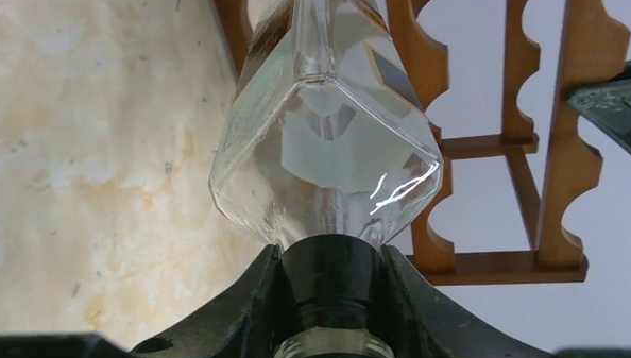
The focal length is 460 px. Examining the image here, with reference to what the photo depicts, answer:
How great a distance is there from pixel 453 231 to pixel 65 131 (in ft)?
2.115

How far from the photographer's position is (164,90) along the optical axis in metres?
0.250

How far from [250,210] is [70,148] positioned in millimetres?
87

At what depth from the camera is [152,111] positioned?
238 millimetres

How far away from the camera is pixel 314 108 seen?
5.32 inches

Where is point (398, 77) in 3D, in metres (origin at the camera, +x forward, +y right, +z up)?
(0.171, 0.031, 0.038)

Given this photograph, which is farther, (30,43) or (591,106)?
(591,106)

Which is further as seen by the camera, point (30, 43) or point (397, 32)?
point (397, 32)

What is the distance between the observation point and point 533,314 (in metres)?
0.720

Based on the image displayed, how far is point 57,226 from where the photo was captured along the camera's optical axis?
17.3 cm

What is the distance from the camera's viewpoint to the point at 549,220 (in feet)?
1.220

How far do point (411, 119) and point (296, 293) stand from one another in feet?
0.251

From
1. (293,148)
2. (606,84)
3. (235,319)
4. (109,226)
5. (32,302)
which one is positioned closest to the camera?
(235,319)

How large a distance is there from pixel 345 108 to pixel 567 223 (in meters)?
0.684

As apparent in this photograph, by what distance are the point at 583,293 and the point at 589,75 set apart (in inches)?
21.13

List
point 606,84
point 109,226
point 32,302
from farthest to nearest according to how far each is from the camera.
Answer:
point 606,84
point 109,226
point 32,302

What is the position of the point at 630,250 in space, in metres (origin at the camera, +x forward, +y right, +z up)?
(0.680, 0.486, -0.110)

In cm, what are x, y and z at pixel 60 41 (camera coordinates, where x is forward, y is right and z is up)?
(18.2, -9.9, 5.3)

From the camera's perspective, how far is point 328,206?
137 millimetres

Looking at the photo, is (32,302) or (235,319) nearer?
(235,319)

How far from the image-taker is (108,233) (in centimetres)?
20.0

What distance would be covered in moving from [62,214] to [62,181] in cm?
1.3

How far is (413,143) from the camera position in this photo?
0.147 m
